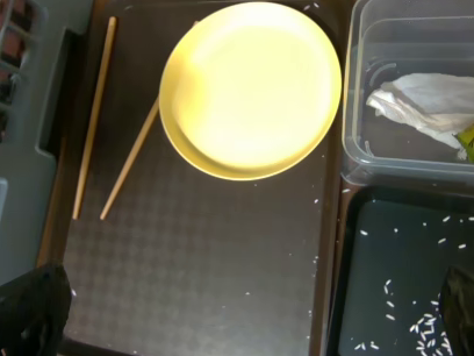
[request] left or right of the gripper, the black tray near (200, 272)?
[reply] Pretty sure it's left.
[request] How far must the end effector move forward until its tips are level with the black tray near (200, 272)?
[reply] 22cm forward.
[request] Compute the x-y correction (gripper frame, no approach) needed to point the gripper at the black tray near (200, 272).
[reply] Go 5cm left and 18cm down.
